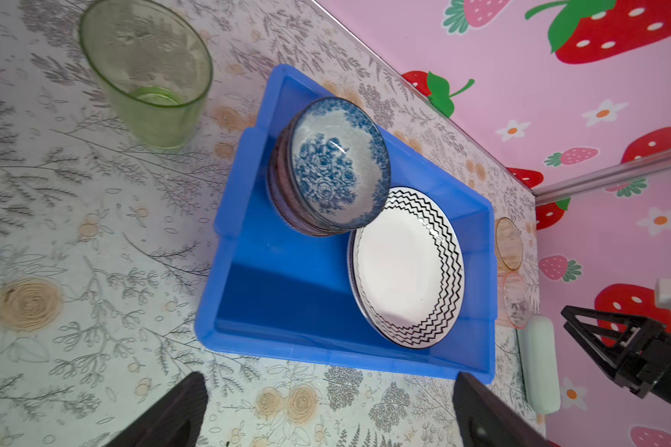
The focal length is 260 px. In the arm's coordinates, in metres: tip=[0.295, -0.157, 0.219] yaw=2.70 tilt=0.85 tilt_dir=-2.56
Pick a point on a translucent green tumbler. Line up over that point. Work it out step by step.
Translucent green tumbler: pixel (164, 89)
Where the gripper would land: (249, 347)
Offset right in the picture ≈ -0.083 m
Offset up in the picture ≈ 0.237 m
Picture right, in the arm's axes = (cos(yaw), sin(yaw)) = (cos(2.70), sin(2.70)) = (-0.904, 0.427)
Picture up, in the arm's axes = (-sin(yaw), cos(yaw)) = (-0.427, -0.904)
Move = offset right · picture right + offset up · picture up = -0.083 · (-0.904, 0.427) + 0.237 · (-0.427, -0.904) = (-0.026, -0.250) m
Goal = tip + move = (0.295, -0.157) + (-0.026, -0.250) = (0.269, -0.407) m
Distance to move = √((-0.026)² + (-0.250)²) = 0.251 m
Lined up to begin with (within 0.02 m)? 0.251 ≥ 0.02, so no
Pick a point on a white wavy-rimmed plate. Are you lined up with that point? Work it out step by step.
White wavy-rimmed plate: pixel (404, 256)
Where the gripper would land: (249, 347)
Offset right in the picture ≈ 0.245 m
Offset up in the picture ≈ 0.096 m
Picture right, in the arm's axes = (cos(yaw), sin(yaw)) = (cos(2.70), sin(2.70)) = (-0.904, 0.427)
Picture up, in the arm's axes = (-sin(yaw), cos(yaw)) = (-0.427, -0.904)
Move = offset right · picture right + offset up · picture up = 0.245 · (-0.904, 0.427) + 0.096 · (-0.427, -0.904) = (-0.262, 0.018) m
Goal = tip + move = (0.295, -0.157) + (-0.262, 0.018) = (0.033, -0.139) m
Distance to move = √((-0.262)² + 0.018²) = 0.263 m
Lined up (within 0.02 m)? 0.263 ≥ 0.02, so no
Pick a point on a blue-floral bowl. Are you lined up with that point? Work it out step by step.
Blue-floral bowl: pixel (338, 159)
Where the gripper would land: (249, 347)
Offset right in the picture ≈ 0.091 m
Offset up in the picture ≈ 0.178 m
Picture right, in the arm's axes = (cos(yaw), sin(yaw)) = (cos(2.70), sin(2.70)) = (-0.904, 0.427)
Picture up, in the arm's axes = (-sin(yaw), cos(yaw)) = (-0.427, -0.904)
Move = offset right · picture right + offset up · picture up = 0.091 · (-0.904, 0.427) + 0.178 · (-0.427, -0.904) = (-0.158, -0.122) m
Goal = tip + move = (0.295, -0.157) + (-0.158, -0.122) = (0.137, -0.279) m
Distance to move = √((-0.158)² + (-0.122)²) = 0.200 m
Lined up (within 0.02 m)? 0.200 ≥ 0.02, so no
